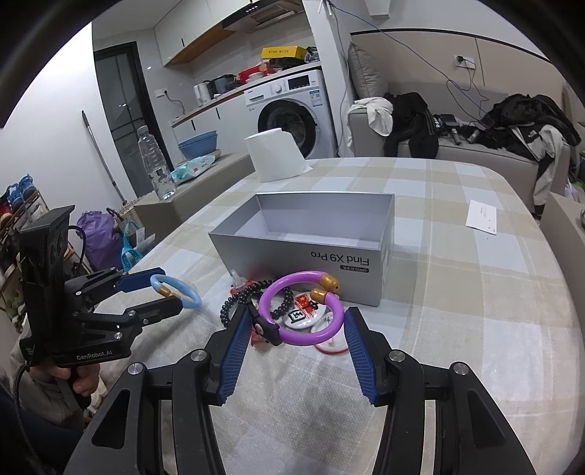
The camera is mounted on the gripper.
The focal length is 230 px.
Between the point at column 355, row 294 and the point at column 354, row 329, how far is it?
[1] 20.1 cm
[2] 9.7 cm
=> [2] 9.7 cm
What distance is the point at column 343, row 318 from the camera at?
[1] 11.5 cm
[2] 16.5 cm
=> [1] 11.5 cm
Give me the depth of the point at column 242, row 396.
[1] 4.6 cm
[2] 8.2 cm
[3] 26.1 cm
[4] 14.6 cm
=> [4] 14.6 cm
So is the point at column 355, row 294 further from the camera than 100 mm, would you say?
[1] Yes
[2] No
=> [1] Yes
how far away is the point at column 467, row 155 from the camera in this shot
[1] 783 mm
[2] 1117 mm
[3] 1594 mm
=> [1] 783 mm
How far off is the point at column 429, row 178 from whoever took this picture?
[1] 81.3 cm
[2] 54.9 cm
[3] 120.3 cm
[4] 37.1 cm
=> [4] 37.1 cm
